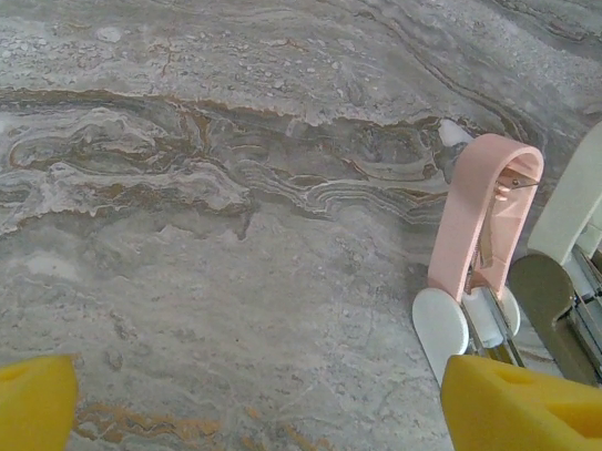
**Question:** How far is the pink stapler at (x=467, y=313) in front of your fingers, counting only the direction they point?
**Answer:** About 2.2 in

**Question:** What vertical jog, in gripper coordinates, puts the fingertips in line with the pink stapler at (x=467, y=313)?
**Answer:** Down: 1.0 in

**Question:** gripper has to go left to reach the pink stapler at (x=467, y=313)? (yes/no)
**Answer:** No

